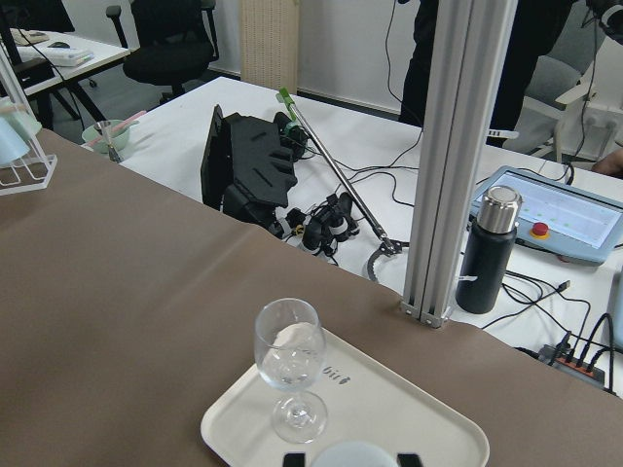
Find the depth of the spot at pixel (450, 174). -> about 19.9 inches
Say how far the spot at pixel (352, 237) is from the spot at pixel (579, 76). -> about 59.5 inches
Say the depth of the spot at pixel (245, 252). -> about 32.4 inches
